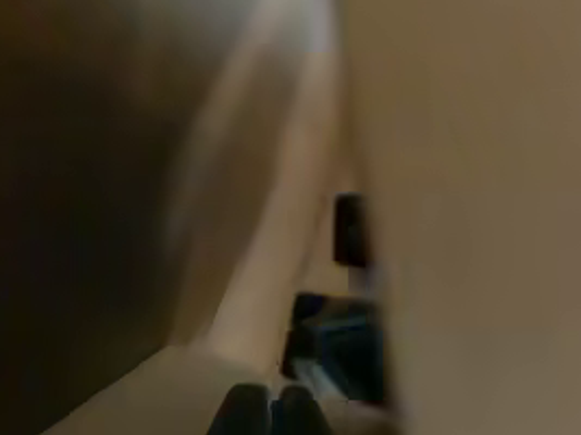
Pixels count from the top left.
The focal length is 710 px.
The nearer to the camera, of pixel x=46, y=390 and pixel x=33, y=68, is pixel x=33, y=68.
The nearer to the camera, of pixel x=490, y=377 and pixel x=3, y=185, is pixel x=490, y=377.
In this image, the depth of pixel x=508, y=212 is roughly 9.6 cm.
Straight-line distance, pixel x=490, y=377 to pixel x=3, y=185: 8.7 cm.
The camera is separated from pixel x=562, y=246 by 9.6 cm.
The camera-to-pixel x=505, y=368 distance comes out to 10.0 cm.
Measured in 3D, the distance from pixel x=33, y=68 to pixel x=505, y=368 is 9.1 cm.
